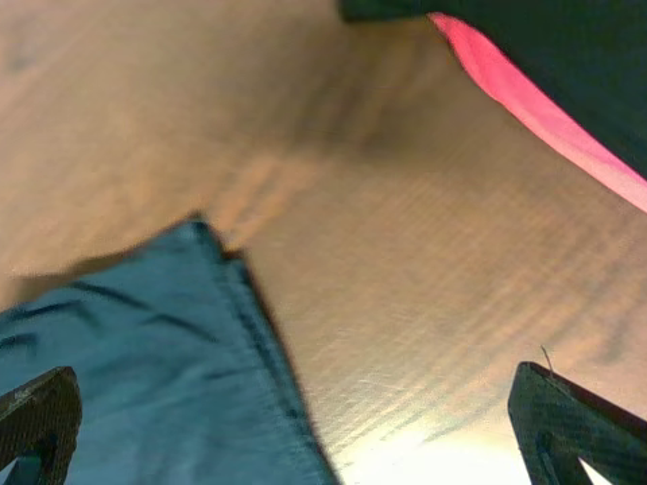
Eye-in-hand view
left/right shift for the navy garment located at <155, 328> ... Left: 3.6 inches
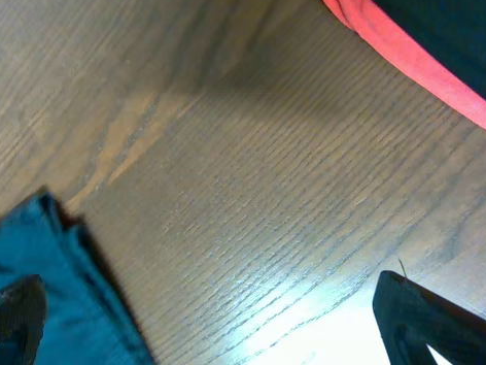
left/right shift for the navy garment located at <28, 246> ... Left: 6.1 inches
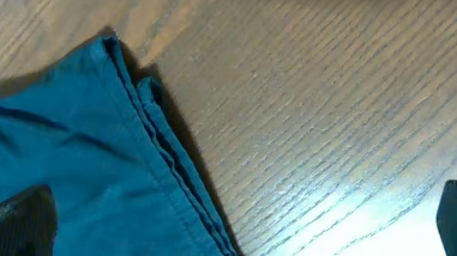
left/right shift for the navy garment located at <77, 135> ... Left: 4.4 inches
